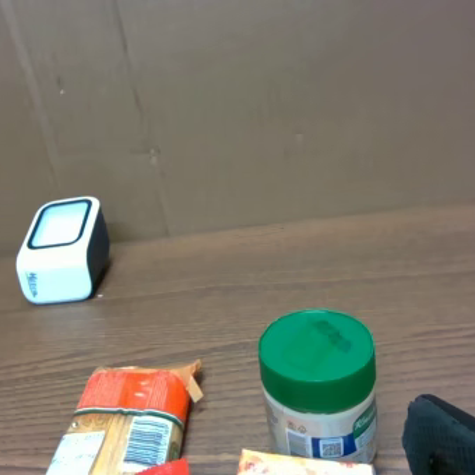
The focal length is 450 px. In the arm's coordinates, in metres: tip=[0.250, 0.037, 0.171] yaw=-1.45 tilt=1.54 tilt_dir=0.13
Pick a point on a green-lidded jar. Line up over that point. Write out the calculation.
Green-lidded jar: pixel (316, 342)
Going straight down, the gripper lands: below the image
Offset right in the image: about 0.052 m
Offset up in the image: about 0.142 m
Image right, in the arm's axes = (cos(yaw), sin(yaw)) = (cos(-1.45), sin(-1.45)) = (0.121, -0.993)
Image up, in the arm's axes = (-sin(yaw), cos(yaw)) = (0.993, 0.121)
Move = offset right * image right + offset up * image up = 0.052 * (0.121, -0.993) + 0.142 * (0.993, 0.121) = (0.147, -0.034) m
New position = tip + move = (0.250, 0.037) + (0.147, -0.034) = (0.397, 0.003) m
Length of the move = sqrt(0.147^2 + (-0.034)^2) = 0.151 m
Lined up already (within 0.02 m)? 0.151 >= 0.02, so no
